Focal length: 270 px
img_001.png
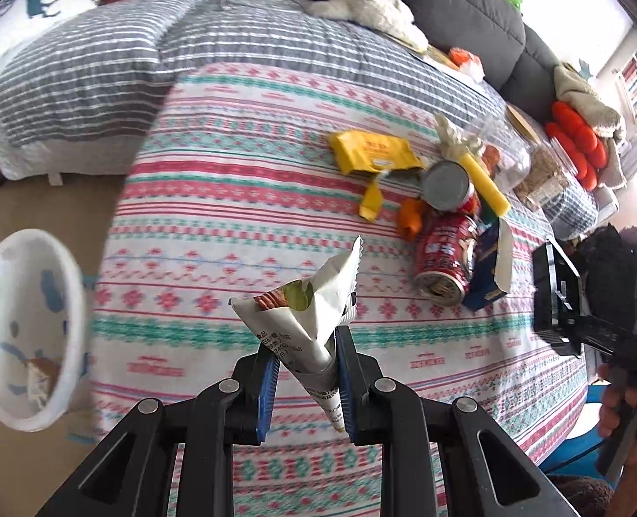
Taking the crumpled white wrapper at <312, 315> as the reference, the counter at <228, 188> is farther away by 130 mm.
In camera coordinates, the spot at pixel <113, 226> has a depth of 178 mm.
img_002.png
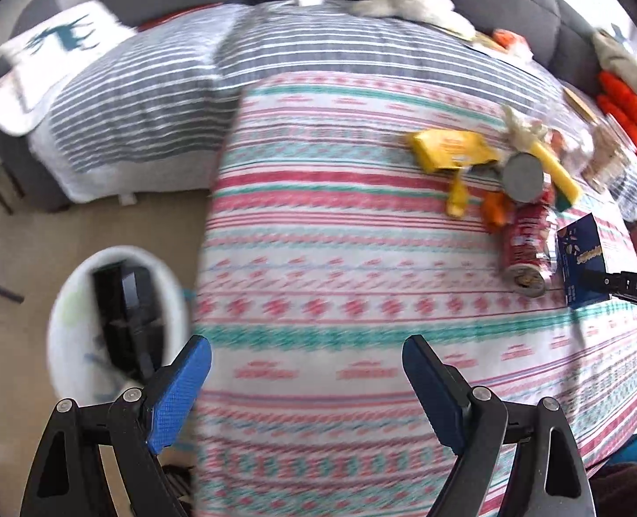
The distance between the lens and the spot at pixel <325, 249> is 215 mm.
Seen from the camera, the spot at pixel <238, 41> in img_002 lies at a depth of 341 mm.
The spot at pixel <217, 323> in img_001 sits 171 mm from the camera.
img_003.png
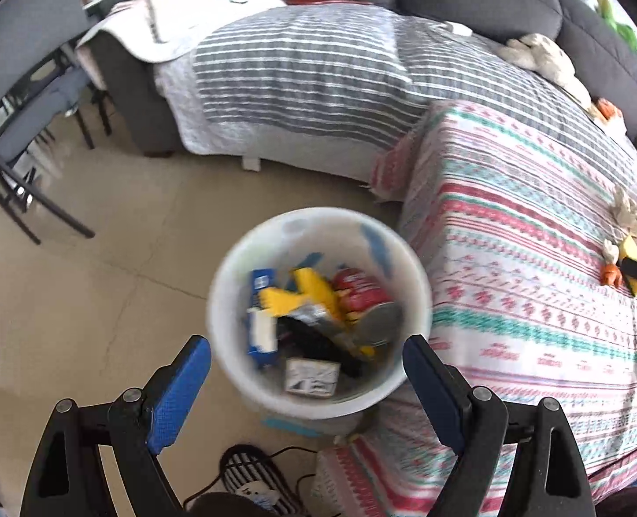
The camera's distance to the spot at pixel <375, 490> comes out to 187 mm.
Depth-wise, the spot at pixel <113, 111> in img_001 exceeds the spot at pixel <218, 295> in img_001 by 136 mm.
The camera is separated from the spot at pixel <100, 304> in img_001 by 149 mm.
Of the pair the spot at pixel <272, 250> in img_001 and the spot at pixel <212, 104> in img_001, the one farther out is the spot at pixel <212, 104> in img_001.
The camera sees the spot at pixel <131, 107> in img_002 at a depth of 341 mm.
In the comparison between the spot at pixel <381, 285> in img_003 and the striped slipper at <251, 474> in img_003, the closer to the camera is the spot at pixel <381, 285> in img_003.
